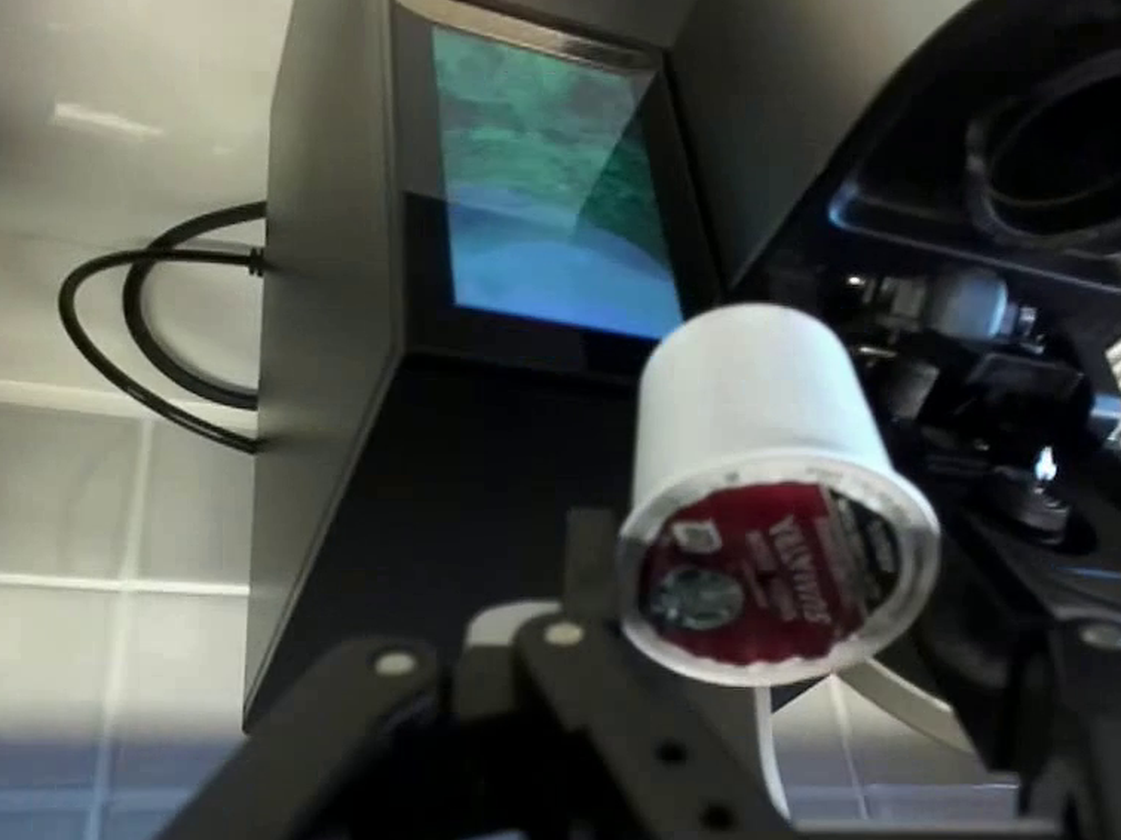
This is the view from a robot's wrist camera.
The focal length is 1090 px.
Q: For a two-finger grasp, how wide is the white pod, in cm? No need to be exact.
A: 4 cm
